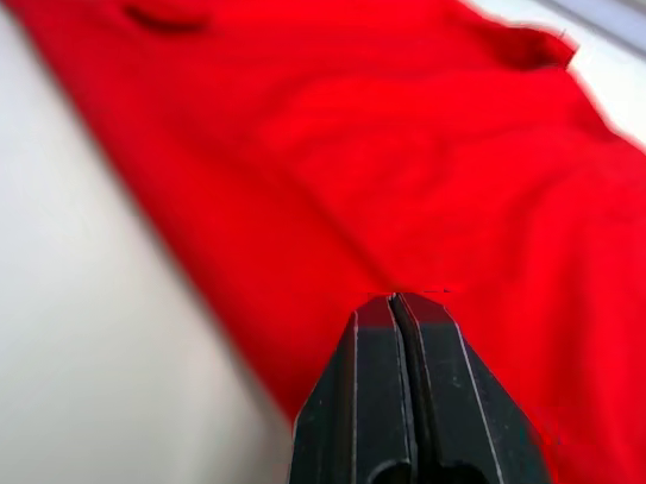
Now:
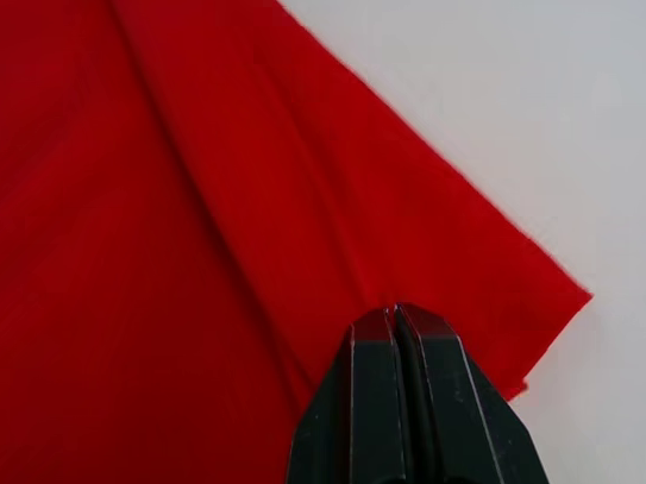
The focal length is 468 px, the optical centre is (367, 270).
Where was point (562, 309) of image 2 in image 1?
out of view
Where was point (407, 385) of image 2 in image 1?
on the gripper
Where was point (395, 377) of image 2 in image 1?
on the gripper
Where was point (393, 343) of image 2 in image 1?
on the gripper
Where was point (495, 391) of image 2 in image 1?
on the gripper
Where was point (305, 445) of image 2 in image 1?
on the gripper
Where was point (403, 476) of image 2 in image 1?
on the gripper
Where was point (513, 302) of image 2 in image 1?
out of view
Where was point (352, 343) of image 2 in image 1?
on the gripper
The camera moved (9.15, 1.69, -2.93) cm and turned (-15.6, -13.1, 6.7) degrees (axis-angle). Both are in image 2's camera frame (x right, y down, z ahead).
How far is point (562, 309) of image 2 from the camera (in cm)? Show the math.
In image 1: out of view, so can't triangulate
Depth ≈ 10.2 cm
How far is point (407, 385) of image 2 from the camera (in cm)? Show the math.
In image 1: it moves with the camera, so can't triangulate
Depth ≈ 6.9 cm
